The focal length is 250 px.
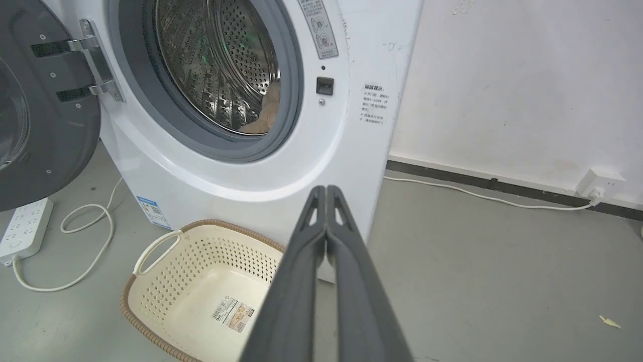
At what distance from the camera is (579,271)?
63.7 centimetres

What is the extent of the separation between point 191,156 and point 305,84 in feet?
1.000

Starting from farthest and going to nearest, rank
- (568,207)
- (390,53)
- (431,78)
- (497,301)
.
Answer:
(568,207), (431,78), (497,301), (390,53)

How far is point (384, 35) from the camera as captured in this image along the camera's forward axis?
0.820 feet

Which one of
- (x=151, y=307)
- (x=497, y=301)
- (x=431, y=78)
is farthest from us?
(x=431, y=78)

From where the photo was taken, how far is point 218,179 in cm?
51.0

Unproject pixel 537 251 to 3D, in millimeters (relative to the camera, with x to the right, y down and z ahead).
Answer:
(641, 213, 691)

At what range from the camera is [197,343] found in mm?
500

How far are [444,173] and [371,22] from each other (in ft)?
2.592

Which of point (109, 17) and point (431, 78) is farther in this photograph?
point (431, 78)

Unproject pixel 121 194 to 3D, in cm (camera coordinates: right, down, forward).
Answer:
(-69.9, 5.9, 85.6)

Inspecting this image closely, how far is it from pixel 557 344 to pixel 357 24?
0.763 m

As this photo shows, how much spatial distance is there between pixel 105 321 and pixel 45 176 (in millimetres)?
343

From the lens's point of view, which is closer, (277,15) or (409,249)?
(277,15)

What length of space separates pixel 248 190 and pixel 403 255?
46.6cm

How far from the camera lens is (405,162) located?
0.935m

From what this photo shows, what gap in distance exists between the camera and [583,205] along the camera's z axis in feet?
2.579

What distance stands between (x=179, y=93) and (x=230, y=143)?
0.509 feet

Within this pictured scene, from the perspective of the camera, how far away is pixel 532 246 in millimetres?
704

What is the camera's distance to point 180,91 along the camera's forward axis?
508 mm

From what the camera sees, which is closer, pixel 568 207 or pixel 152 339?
pixel 152 339

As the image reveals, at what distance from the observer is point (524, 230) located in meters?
0.749

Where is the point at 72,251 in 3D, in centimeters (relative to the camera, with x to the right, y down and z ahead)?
(-70.5, 20.9, 67.3)
